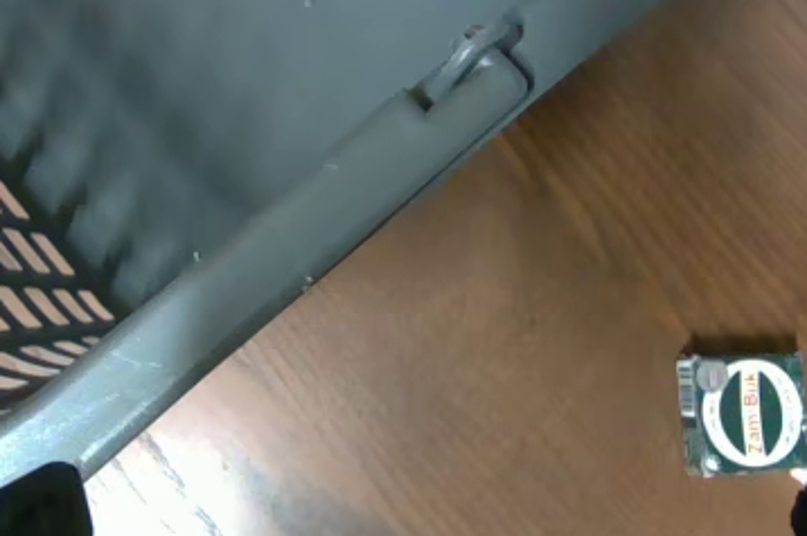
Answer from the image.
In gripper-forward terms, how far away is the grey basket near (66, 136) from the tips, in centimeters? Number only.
28.7

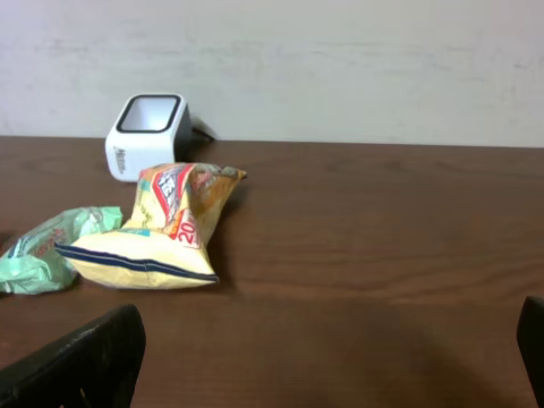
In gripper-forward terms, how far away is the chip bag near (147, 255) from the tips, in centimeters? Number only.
17.2

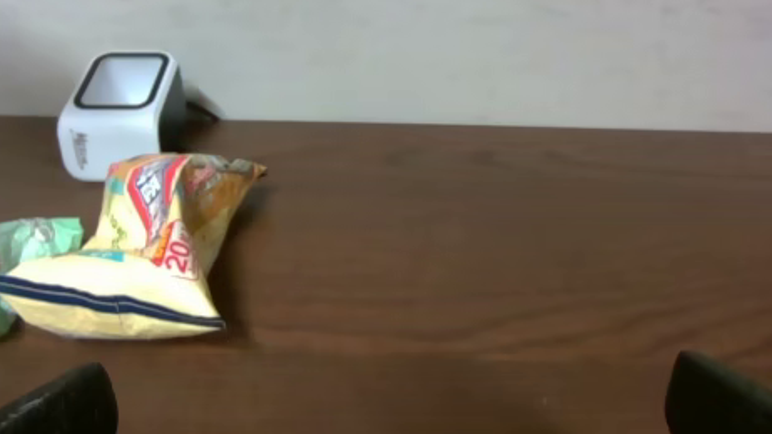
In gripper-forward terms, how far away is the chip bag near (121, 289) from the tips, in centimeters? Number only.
17.2

